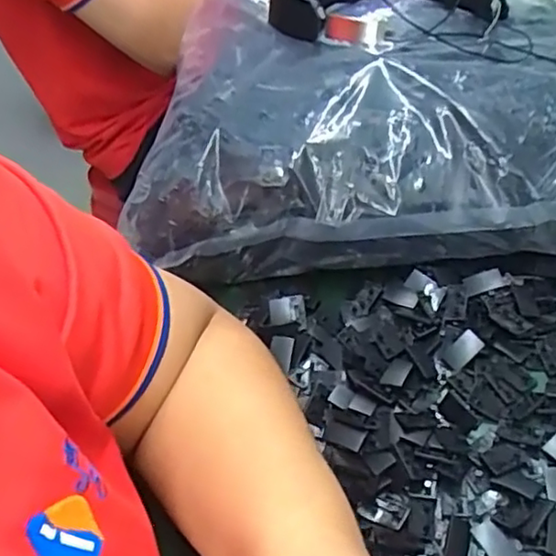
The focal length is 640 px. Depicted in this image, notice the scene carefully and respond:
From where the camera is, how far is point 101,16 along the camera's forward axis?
0.760 m

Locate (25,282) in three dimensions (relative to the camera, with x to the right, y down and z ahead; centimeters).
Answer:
(-8.5, 0.2, 22.3)

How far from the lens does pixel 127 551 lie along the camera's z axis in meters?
0.239

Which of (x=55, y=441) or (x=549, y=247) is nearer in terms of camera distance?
(x=55, y=441)

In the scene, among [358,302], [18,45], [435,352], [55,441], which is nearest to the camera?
[55,441]

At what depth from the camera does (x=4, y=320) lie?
215mm

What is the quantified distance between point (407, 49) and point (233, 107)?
0.123 m

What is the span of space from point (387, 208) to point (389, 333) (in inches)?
3.30

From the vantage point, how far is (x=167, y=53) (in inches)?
28.86

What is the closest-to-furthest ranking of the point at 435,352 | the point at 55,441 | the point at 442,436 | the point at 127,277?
the point at 55,441
the point at 127,277
the point at 442,436
the point at 435,352

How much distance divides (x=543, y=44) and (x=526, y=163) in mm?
111

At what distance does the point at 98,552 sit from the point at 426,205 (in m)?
0.296

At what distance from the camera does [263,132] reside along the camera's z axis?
43.0 centimetres

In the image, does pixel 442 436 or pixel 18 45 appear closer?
pixel 442 436

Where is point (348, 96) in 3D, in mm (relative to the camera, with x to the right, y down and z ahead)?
(47, -118, 429)

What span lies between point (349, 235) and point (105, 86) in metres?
0.604

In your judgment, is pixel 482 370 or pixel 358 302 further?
pixel 358 302

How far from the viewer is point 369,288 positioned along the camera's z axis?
0.465 metres

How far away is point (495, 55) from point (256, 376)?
0.279 m

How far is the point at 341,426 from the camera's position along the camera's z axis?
37.8cm

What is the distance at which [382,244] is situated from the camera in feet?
1.442

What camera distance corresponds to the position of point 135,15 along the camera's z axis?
0.727m

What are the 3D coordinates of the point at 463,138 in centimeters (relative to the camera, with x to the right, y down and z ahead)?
(12.0, -8.9, 41.4)
